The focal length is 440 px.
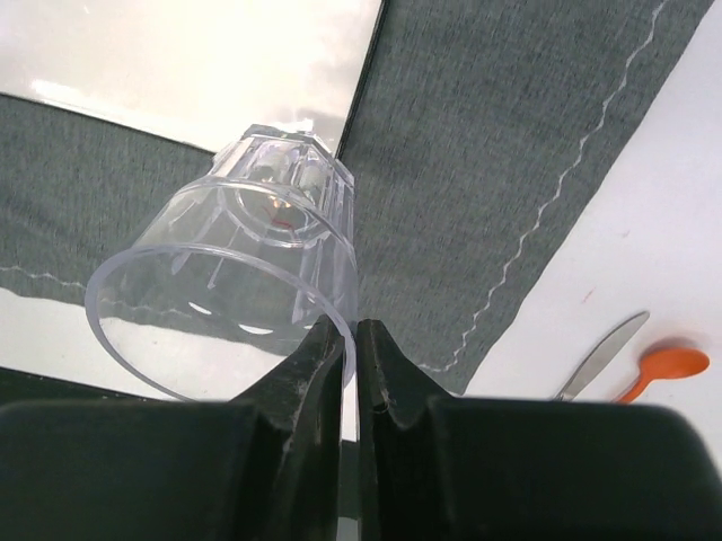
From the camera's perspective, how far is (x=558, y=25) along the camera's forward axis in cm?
22.0

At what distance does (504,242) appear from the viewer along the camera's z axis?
0.947 feet

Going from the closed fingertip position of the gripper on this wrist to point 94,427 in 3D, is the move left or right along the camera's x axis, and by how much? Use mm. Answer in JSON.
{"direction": "left", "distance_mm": 16}

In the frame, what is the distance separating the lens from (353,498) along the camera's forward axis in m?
0.460

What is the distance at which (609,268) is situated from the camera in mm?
295

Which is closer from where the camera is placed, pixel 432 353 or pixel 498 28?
pixel 498 28

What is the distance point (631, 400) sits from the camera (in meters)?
0.356

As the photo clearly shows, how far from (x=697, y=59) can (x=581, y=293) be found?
0.496 ft

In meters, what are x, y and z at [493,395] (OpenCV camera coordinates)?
(0.113, 0.107, 0.367)

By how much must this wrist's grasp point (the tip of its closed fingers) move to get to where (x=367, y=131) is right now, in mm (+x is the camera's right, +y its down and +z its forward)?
(8, -97, 104)

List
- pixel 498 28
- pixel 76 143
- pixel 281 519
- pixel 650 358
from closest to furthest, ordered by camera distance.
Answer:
pixel 281 519 → pixel 498 28 → pixel 76 143 → pixel 650 358

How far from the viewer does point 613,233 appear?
281 mm

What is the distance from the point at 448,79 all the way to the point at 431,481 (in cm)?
24.0

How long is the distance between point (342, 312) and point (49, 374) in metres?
0.377

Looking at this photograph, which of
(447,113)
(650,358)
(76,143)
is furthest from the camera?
(650,358)

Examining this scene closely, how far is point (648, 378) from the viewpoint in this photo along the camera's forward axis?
34.1 centimetres

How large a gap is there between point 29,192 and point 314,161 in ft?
0.713

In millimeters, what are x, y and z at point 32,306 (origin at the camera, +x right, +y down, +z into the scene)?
(-253, 30, 341)

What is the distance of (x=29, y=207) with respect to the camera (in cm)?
29.1

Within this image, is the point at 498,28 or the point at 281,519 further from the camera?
the point at 498,28

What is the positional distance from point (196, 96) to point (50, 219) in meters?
0.146

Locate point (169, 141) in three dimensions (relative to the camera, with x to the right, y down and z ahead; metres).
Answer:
(-0.111, -0.074, 0.261)

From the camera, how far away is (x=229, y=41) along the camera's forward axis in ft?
0.736

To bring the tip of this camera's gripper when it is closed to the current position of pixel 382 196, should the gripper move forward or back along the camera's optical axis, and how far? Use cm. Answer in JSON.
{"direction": "forward", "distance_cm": 12.5}

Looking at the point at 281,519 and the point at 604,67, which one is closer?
the point at 281,519

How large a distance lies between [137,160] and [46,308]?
0.524 ft

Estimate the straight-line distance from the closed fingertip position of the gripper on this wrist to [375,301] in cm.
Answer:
17.2
